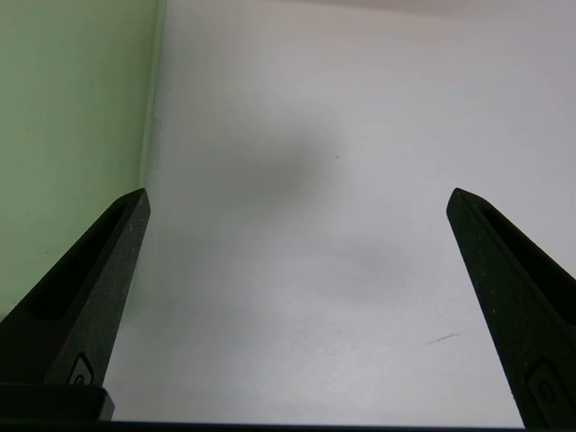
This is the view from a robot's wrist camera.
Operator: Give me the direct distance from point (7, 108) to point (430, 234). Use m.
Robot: About 0.29 metres, straight-line.
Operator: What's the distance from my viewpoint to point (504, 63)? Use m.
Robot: Roughly 0.28 metres from the viewpoint.
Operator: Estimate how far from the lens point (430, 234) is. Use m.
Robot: Roughly 0.26 metres.
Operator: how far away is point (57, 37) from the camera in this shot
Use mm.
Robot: Point (57, 37) sits about 246 millimetres away.
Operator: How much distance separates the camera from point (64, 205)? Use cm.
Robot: Looks like 24 centimetres.
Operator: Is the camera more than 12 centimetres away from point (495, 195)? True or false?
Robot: true
